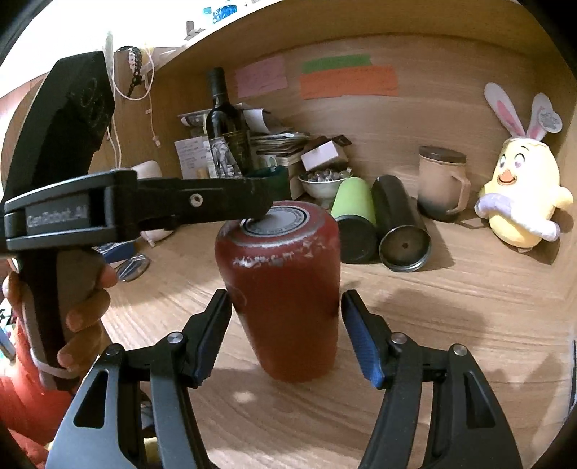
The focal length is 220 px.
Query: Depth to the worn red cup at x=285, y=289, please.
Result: about 85 mm
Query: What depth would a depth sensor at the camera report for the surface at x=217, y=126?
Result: about 340 mm
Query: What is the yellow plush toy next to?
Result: It is next to a brownish mug with a dark lid.
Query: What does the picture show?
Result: A hand-held gripper holds a worn, dark red tapered object above a cluttered wooden surface with cups, a bottle, papers and a yellow plush toy with bunny ears.
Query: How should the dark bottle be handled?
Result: Grip it firmly around the body and keep it upright, as it may be glass and could tip over.
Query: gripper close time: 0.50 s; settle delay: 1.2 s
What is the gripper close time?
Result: 0.50 s
